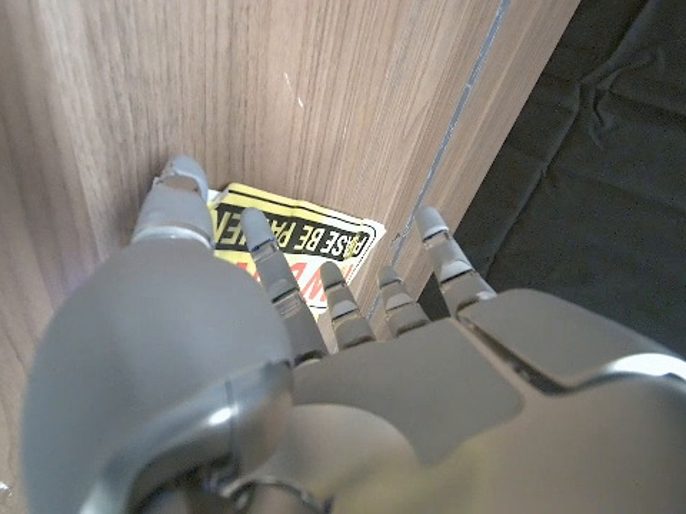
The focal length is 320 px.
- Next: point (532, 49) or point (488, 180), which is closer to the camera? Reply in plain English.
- I'd say point (532, 49).
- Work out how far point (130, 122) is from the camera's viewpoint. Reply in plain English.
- Looks like 0.127 metres.
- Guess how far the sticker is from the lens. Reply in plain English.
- The depth is 0.277 metres.
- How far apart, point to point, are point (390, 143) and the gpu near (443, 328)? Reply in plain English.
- I don't see any gpu in this image.
